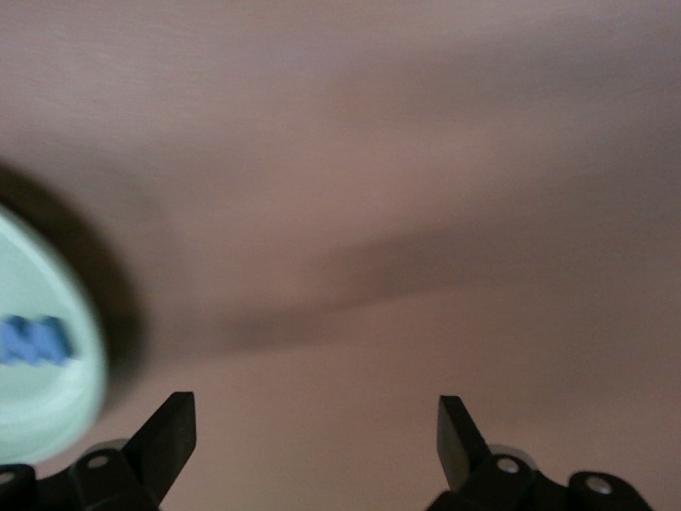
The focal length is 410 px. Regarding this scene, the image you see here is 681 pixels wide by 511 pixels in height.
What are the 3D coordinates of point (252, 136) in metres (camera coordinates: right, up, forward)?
(-0.045, 0.060, 0.202)

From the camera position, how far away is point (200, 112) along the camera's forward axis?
0.645 feet

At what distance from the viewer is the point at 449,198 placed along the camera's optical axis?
216 millimetres

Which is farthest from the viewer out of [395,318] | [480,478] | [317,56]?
[395,318]

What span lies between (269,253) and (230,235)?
23mm

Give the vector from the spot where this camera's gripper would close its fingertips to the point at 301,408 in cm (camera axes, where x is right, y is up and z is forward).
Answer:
(-1.8, -3.6, 11.0)

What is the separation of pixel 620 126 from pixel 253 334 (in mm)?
227

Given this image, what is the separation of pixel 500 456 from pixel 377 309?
138 millimetres

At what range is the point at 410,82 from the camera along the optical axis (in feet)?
0.632

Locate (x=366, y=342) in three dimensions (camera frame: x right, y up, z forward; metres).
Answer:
(0.014, -0.050, 0.253)

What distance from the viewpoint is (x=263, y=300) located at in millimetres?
240

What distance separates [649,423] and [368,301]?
0.223 metres

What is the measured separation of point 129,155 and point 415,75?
0.145m

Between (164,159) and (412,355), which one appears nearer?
(164,159)

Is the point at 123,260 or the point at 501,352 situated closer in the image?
the point at 123,260

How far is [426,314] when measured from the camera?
245 mm

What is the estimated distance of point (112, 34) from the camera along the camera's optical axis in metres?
0.182

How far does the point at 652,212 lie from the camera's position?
222 mm

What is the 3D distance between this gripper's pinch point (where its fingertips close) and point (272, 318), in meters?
0.091

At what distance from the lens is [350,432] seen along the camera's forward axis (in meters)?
0.284

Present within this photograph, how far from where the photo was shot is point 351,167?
0.685 ft

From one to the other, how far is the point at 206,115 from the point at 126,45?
44mm

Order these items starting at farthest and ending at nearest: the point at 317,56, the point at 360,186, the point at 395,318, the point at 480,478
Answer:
the point at 395,318, the point at 360,186, the point at 317,56, the point at 480,478

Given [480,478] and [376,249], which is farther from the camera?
[376,249]

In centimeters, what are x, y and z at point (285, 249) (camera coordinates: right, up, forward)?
(-3.2, 0.6, 22.7)

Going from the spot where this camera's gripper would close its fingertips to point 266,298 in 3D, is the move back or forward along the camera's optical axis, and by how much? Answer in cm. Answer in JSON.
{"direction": "forward", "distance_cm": 7.5}

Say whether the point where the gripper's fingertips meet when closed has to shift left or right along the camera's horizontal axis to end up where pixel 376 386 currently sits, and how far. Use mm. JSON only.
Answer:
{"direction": "right", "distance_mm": 31}
